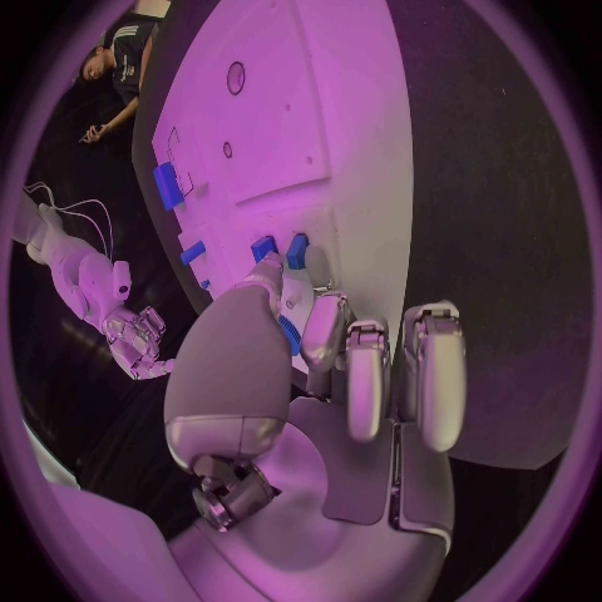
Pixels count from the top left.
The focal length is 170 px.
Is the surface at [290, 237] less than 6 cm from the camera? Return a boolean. False
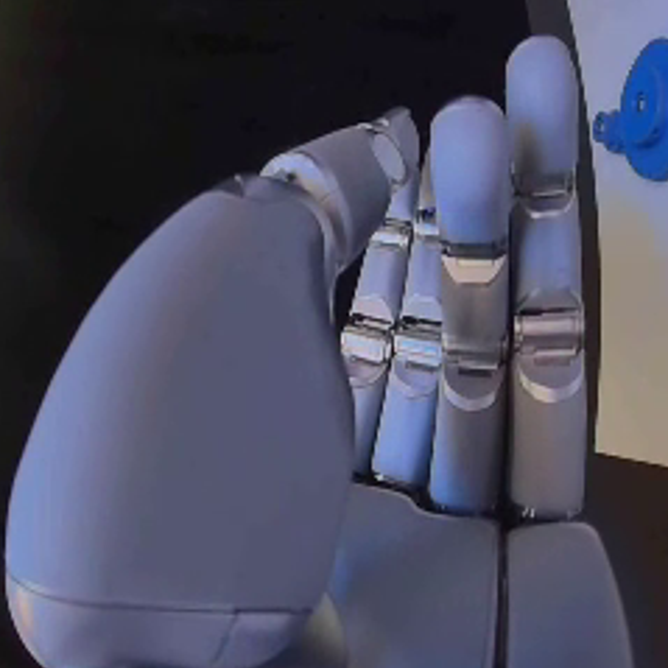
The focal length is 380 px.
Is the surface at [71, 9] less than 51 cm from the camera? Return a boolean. False
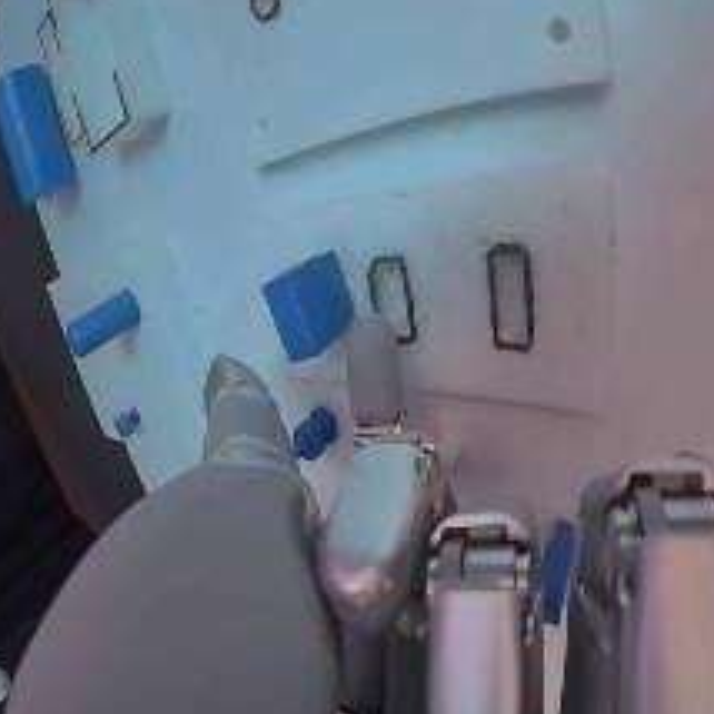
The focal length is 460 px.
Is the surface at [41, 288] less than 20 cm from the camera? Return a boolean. False
